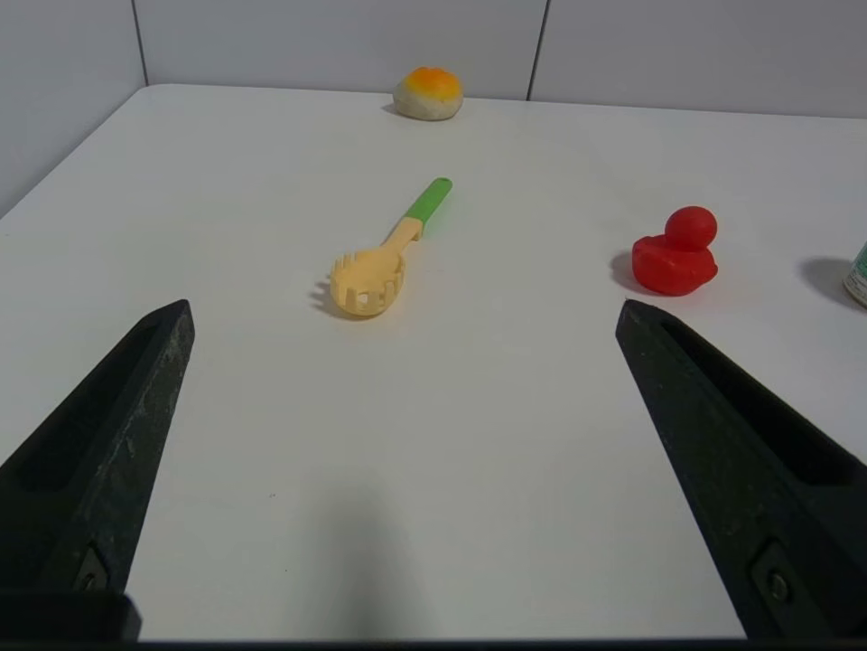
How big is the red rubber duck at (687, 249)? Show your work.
Actual span ≈ 5.0 cm
Opposite edges: (642, 284), (716, 227)
Apparent span = sqrt((716 - 642)^2 + (284 - 227)^2) = 93 px
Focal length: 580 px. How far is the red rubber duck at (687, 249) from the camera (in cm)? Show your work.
Distance = focal length * actual span / apparent span = 580 * 5.0 / 93 = 31.2 cm
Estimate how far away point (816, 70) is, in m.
0.584
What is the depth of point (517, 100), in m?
0.608
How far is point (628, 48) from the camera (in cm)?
58.3
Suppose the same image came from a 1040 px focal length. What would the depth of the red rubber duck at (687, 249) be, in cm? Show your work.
Distance = focal length * actual span / apparent span = 1040 * 5.0 / 93 = 55.9 cm
